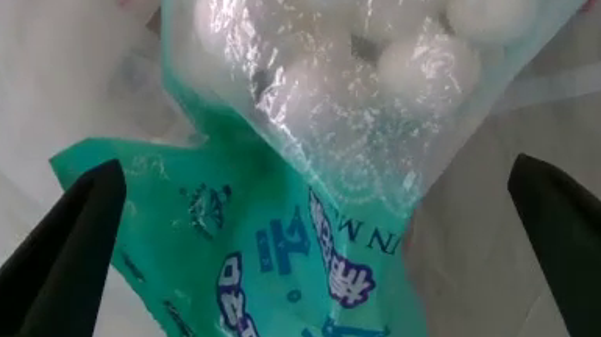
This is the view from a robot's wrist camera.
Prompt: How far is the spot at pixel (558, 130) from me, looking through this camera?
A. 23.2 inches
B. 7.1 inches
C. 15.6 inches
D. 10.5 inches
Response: B. 7.1 inches

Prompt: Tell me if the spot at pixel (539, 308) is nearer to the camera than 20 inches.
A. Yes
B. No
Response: A. Yes

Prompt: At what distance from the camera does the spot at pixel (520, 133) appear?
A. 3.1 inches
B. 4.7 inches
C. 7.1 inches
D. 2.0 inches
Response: C. 7.1 inches

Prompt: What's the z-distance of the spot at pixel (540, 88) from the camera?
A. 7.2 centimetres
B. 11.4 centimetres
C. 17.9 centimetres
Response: C. 17.9 centimetres

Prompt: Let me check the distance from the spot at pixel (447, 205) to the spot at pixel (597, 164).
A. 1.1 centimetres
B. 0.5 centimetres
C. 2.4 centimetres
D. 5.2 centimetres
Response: D. 5.2 centimetres

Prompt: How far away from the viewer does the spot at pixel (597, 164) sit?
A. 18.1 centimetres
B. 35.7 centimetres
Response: A. 18.1 centimetres

